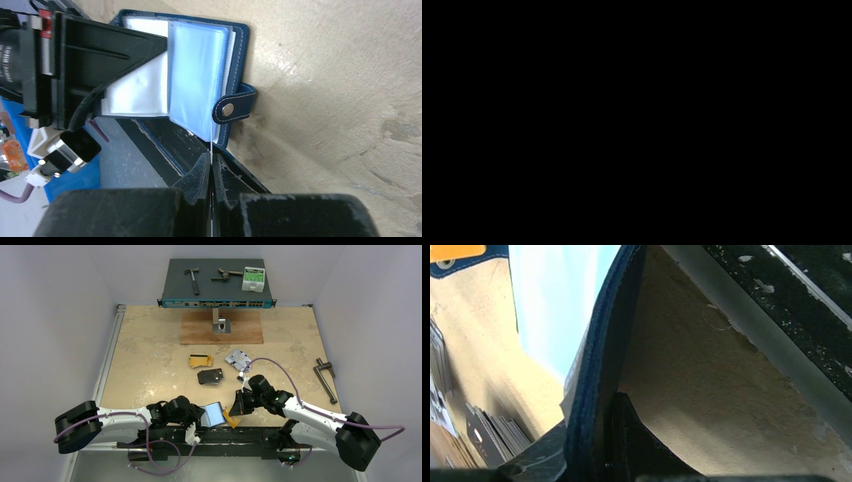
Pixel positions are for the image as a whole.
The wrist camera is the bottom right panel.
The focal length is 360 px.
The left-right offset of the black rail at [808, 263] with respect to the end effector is 5.2 centimetres right.
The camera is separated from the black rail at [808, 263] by 8.5 centimetres.
